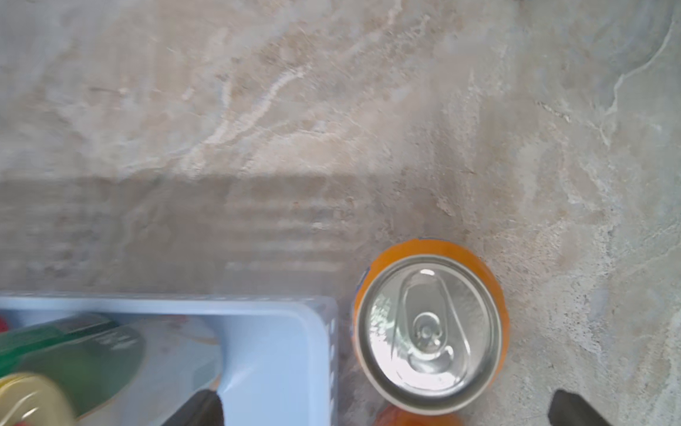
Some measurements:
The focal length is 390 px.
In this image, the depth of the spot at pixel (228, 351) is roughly 29 centimetres.
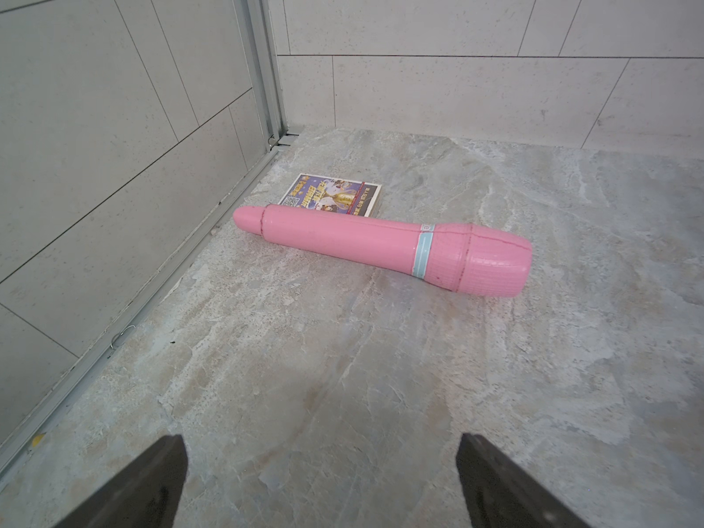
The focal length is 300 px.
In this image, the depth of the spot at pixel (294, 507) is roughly 14 centimetres.
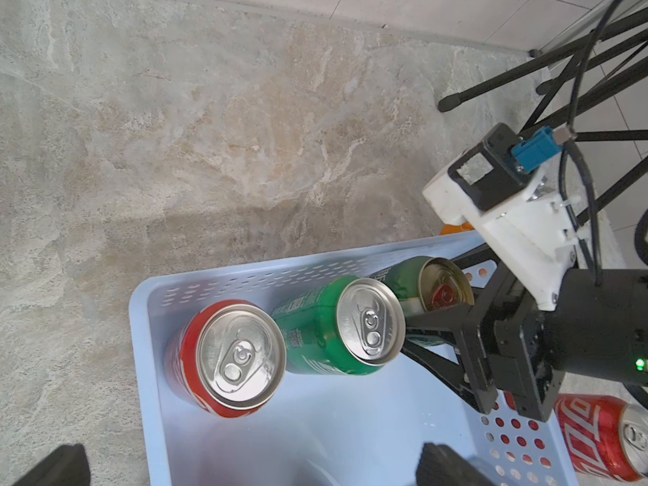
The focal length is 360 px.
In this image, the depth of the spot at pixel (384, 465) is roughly 34 centimetres.
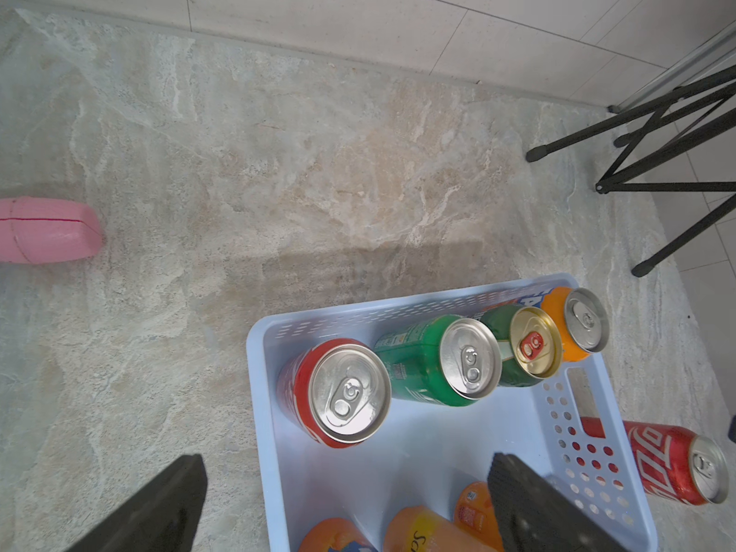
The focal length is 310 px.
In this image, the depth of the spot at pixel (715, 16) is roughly 51 centimetres.
